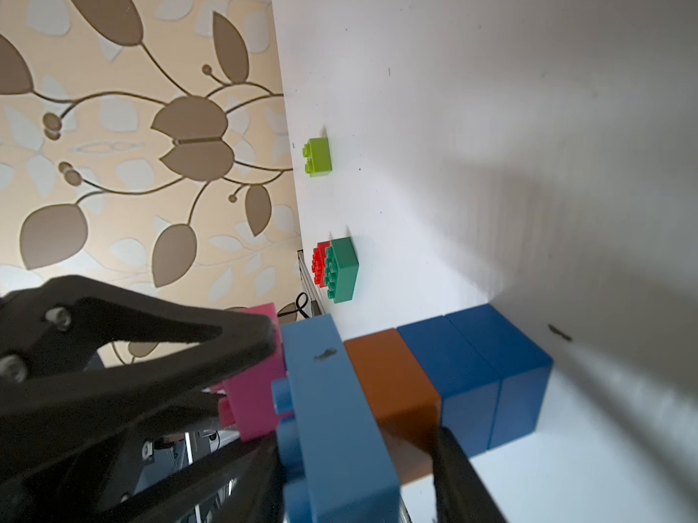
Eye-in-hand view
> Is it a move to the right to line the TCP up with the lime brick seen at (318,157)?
no
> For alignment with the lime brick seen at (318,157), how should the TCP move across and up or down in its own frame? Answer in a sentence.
Aligning the claw with the lime brick seen at (318,157) in the gripper's own frame takes 1.4 inches left and 1.3 inches up.
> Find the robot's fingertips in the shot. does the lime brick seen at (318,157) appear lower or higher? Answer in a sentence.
The lime brick seen at (318,157) is higher in the shot.
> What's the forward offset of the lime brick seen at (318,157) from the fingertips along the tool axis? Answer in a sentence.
Depth-wise, along the approach, the lime brick seen at (318,157) lies in front of the fingers by 10.6 inches.
